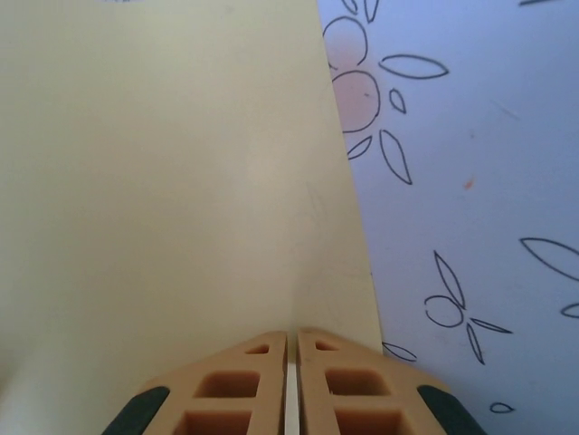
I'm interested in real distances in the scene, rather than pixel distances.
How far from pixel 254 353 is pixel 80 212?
0.073m

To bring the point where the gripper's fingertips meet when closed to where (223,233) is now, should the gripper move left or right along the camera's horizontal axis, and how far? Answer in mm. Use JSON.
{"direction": "left", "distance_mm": 19}

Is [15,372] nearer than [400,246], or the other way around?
[400,246]

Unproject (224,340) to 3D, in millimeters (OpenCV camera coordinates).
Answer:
(-19, 36, 103)

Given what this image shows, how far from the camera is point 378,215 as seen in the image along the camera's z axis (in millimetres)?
68

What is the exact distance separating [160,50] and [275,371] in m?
0.082

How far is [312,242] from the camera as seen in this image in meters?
0.081

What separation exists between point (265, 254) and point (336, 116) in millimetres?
40

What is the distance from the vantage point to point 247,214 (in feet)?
0.304

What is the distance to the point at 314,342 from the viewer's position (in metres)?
0.082

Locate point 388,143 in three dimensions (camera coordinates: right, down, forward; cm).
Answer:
(1.7, -1.3, 6.3)

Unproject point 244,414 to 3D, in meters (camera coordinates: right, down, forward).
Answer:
(-0.007, 0.032, 0.058)

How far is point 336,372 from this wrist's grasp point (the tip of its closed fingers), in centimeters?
2.4

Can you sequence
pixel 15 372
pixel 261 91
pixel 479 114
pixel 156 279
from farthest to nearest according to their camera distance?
pixel 15 372 > pixel 156 279 > pixel 261 91 > pixel 479 114

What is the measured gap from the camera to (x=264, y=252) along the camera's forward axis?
0.302 feet

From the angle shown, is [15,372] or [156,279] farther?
[15,372]

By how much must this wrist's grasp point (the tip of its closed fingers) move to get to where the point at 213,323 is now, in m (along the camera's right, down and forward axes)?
(-0.023, -0.003, 0.009)

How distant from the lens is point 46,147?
10.7 centimetres

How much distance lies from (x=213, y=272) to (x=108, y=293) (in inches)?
1.72

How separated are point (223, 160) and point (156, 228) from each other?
3.0 cm

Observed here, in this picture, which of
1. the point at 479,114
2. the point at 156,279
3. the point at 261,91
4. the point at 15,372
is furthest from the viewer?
the point at 15,372

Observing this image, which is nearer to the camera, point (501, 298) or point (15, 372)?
point (501, 298)

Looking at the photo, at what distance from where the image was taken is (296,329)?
0.301 feet

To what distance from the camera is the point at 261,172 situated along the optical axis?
0.281ft

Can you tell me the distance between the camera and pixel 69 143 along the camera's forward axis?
10.5 centimetres

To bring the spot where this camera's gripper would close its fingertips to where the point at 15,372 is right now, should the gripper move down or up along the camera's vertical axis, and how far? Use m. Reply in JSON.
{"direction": "down", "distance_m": 0.027}
